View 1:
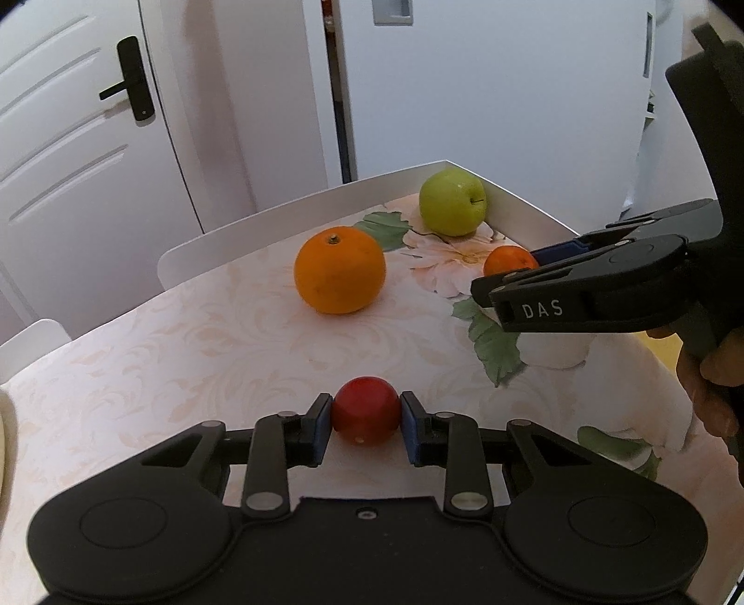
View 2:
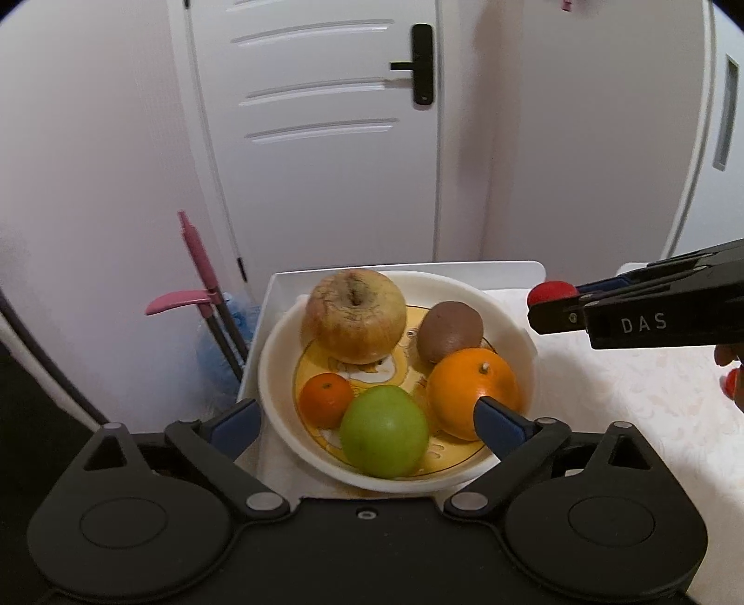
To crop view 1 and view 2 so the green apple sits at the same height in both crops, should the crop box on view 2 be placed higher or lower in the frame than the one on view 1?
lower

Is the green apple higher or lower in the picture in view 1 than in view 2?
higher

